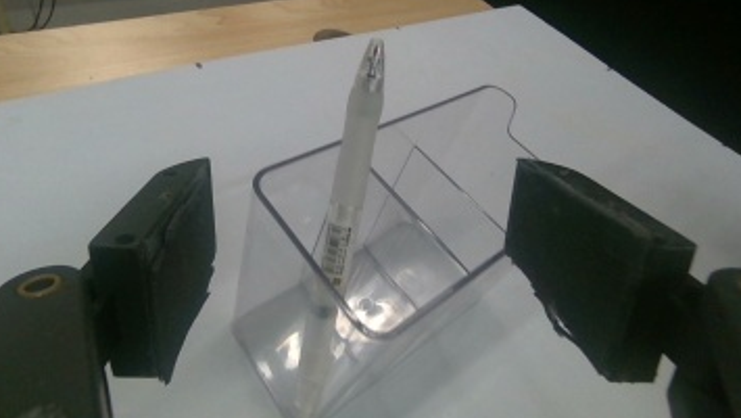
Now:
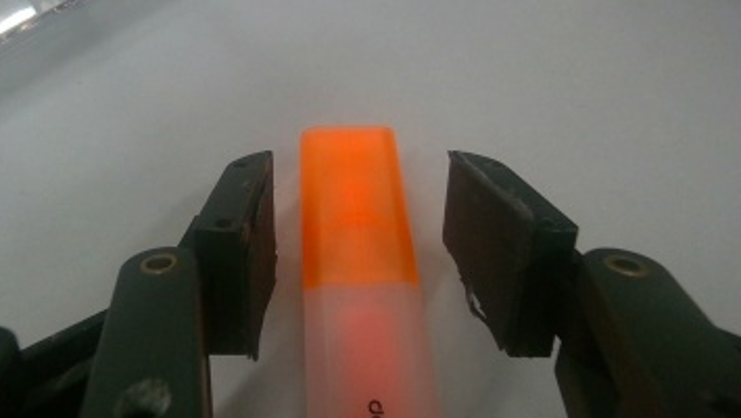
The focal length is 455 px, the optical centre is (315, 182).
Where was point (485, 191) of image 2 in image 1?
on the gripper
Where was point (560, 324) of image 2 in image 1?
on the gripper
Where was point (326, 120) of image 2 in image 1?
out of view
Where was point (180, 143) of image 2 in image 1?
out of view
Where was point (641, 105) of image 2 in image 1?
out of view
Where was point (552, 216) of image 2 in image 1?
on the gripper
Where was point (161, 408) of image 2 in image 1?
on the gripper
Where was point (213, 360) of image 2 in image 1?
on the gripper
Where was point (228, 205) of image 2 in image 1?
on the gripper
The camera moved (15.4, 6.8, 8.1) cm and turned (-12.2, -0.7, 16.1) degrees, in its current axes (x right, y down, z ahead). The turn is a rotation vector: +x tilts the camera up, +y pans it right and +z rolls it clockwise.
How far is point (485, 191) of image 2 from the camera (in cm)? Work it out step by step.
Match in image 1: it moves with the camera, so can't triangulate
Estimated depth ≈ 8.1 cm
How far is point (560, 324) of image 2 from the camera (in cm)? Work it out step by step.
Match in image 1: it moves with the camera, so can't triangulate
Estimated depth ≈ 7.0 cm
